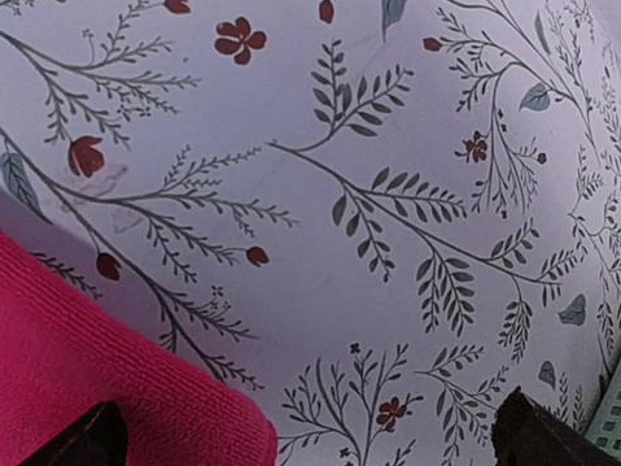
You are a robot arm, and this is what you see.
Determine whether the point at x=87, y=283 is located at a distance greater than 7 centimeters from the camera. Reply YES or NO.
YES

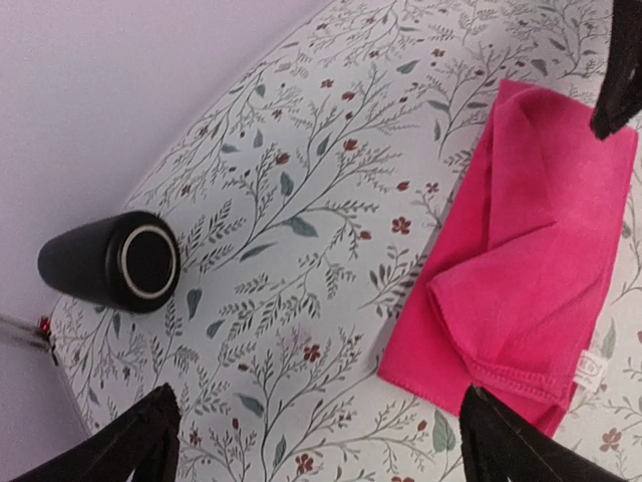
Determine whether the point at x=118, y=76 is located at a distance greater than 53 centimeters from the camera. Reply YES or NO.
NO

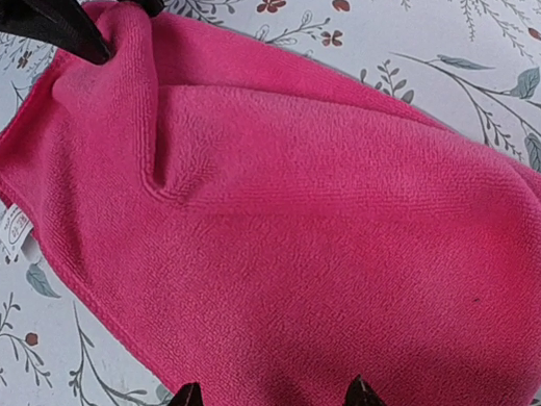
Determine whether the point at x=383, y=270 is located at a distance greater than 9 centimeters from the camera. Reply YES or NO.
YES

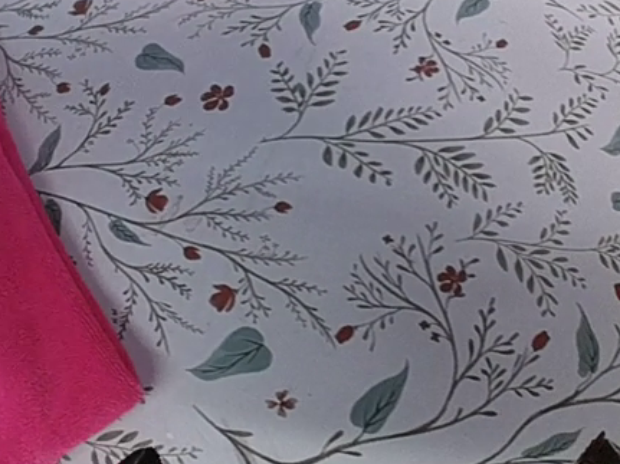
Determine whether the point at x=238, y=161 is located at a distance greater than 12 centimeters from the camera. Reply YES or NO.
YES

